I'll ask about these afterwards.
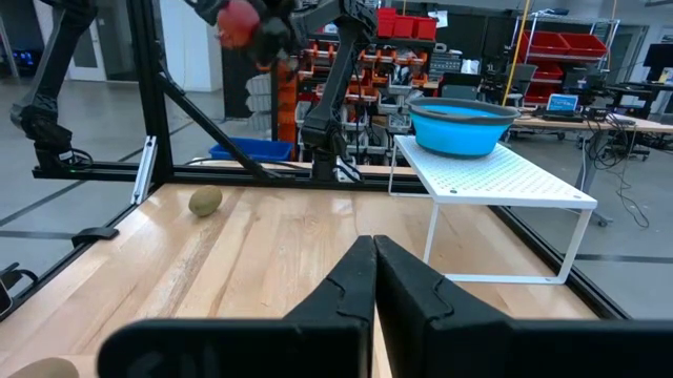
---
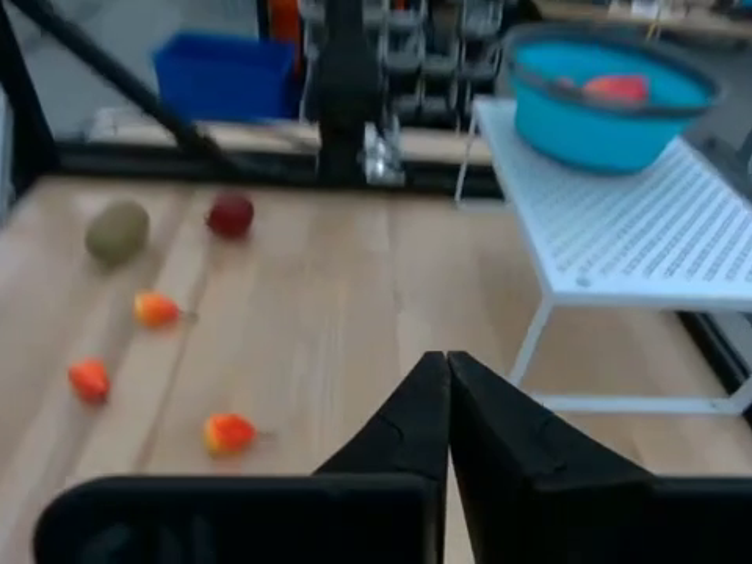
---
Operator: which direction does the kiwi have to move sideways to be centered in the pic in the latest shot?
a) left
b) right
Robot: b)
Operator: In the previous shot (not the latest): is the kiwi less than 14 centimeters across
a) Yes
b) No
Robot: a)
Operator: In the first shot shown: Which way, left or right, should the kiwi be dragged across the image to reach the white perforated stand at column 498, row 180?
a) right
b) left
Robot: a)
